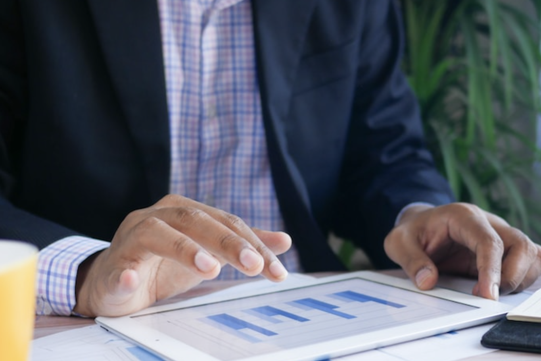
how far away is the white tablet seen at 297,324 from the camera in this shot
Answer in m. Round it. 0.75 m
